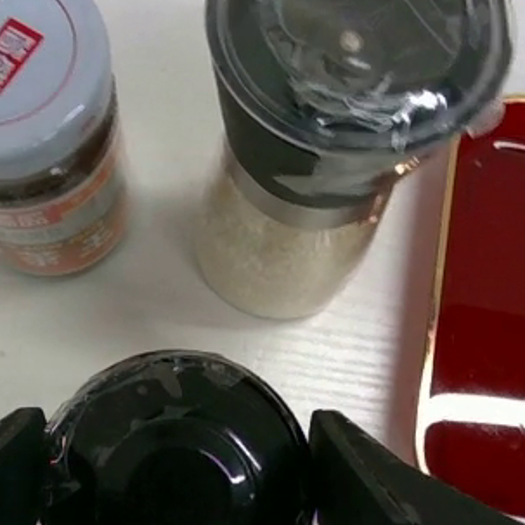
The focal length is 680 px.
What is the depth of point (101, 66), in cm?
17.2
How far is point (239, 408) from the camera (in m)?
0.130
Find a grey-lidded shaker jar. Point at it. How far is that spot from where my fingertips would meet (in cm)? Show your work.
Where the fingertips would meet: pixel (176, 426), depth ~ 14.9 cm
Grey-lidded shaker jar: pixel (359, 38), depth ~ 13.3 cm
Ahead = object depth - fingertip depth = 13.3 - 14.9 = -1.6 cm
Right of the fingertips ~ 3.7 cm
Down from the fingertips ~ -7.8 cm
Total distance = sqrt(ahead**2 + right**2 + down**2) = sqrt((-1.6)**2 + 3.7**2 + (-7.8)**2) = 8.8 cm
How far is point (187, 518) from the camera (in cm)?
12.4
